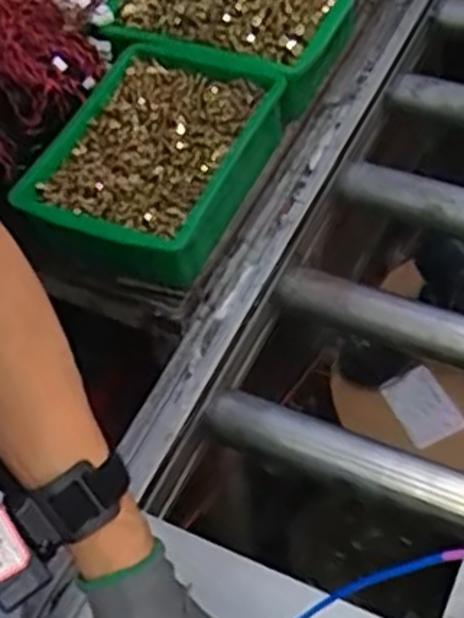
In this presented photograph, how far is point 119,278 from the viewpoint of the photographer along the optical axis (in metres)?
0.801

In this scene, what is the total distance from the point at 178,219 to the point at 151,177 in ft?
0.217

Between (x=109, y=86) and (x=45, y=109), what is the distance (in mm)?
68

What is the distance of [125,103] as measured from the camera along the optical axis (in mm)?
869

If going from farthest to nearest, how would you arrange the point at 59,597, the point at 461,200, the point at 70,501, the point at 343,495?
the point at 343,495 → the point at 461,200 → the point at 59,597 → the point at 70,501

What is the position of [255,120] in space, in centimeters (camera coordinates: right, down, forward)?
(2.2, -17.7, 82.7)

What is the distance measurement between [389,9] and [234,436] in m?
0.539

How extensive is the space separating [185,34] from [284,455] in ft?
1.446

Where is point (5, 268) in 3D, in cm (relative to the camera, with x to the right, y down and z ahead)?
(-11.7, -2.1, 45.9)

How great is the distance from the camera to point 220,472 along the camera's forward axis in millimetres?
984

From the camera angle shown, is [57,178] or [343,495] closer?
[57,178]

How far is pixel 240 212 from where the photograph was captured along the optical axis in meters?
0.861

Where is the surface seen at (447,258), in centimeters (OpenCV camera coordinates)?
(24.6, -5.8, 99.0)

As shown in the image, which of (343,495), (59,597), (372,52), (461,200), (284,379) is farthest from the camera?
(343,495)

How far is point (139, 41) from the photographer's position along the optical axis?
90.1cm

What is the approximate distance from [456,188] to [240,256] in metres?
0.226

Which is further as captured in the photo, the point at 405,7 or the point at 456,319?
the point at 405,7

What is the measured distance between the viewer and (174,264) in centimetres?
75.7

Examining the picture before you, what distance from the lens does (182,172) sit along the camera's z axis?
0.802 metres

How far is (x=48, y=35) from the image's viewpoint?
896 millimetres

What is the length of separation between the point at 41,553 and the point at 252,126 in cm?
47.2

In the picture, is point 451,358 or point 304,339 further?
point 304,339

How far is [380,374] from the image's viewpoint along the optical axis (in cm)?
100.6
